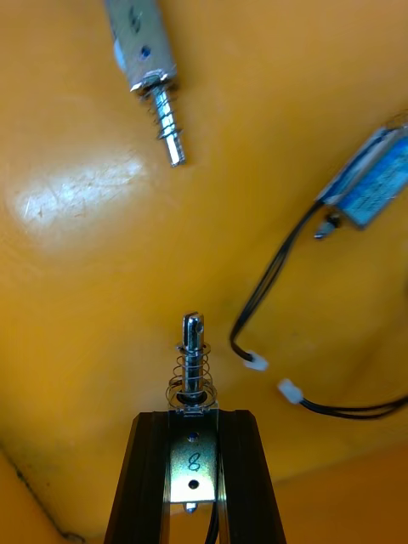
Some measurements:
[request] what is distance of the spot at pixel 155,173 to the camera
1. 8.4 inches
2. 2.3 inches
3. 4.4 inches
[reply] 3
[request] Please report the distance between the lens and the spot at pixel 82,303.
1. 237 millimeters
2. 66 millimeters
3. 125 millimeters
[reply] 3
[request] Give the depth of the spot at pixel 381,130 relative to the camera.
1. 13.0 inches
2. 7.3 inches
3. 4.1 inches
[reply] 3
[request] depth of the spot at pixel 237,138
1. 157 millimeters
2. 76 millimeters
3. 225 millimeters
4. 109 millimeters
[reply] 4
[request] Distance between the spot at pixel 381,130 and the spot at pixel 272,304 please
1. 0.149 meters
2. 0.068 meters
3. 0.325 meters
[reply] 2
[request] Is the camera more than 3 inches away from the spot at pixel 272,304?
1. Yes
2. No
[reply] 1
